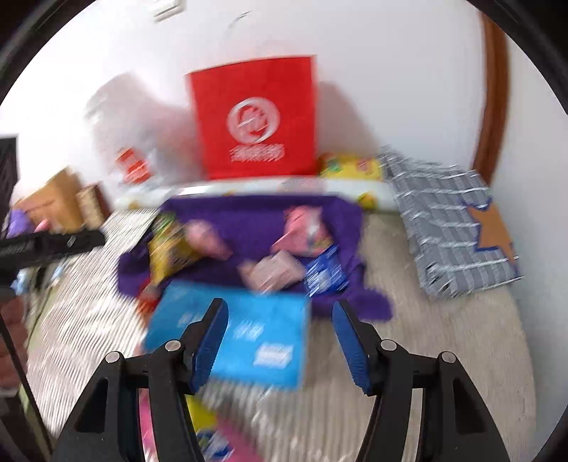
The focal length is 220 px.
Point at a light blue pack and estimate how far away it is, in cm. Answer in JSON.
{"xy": [263, 345], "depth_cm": 17.0}
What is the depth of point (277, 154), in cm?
38.1
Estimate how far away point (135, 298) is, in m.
0.260
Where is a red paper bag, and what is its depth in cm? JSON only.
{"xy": [255, 108], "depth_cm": 32.2}
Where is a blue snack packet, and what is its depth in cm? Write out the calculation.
Pixel: (326, 276)
Endpoints: (304, 278), (340, 266)
Span in the image = √((340 − 304)² + (278 − 266)²) = 38 px
Actual span ≈ 4.7 cm
Depth = focal length × actual span / span in the image = 220 × 4.7 / 38 = 27.2 cm
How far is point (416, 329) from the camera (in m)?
0.219
